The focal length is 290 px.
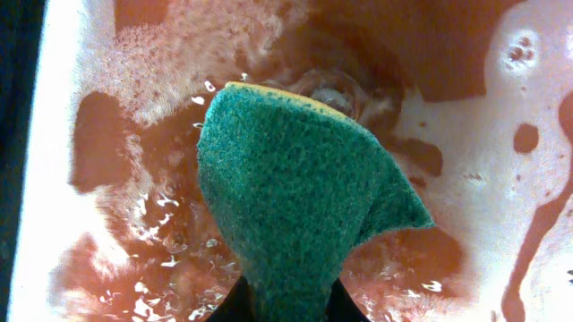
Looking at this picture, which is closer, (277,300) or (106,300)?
(277,300)

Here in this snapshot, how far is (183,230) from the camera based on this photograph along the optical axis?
85 millimetres

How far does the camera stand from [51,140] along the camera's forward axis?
8.1cm

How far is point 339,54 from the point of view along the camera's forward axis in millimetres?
77

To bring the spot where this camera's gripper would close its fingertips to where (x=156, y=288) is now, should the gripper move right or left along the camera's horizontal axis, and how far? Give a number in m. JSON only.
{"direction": "left", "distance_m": 0.040}

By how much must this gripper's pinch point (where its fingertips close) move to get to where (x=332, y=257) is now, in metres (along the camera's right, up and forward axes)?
(0.011, 0.012, -0.028)

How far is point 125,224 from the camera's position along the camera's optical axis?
85 mm

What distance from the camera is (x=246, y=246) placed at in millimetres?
68

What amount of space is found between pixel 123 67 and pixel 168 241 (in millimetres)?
50

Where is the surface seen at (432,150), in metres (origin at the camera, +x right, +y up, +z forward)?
(0.040, 0.003, 0.082)

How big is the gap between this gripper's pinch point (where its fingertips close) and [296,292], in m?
0.029

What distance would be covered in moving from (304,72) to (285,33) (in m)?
0.011

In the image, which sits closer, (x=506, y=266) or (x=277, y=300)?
(x=277, y=300)

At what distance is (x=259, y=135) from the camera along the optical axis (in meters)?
0.066

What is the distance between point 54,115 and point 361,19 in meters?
0.088

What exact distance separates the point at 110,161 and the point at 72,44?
0.033 meters

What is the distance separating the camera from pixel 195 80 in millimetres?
78

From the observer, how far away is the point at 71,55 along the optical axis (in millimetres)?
77

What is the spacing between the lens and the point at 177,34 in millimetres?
76

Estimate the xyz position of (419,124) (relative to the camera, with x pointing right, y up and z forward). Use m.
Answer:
(0.036, 0.010, 0.080)

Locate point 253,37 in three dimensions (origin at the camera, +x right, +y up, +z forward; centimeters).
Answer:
(-0.9, 3.3, 7.6)

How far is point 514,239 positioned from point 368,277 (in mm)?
46
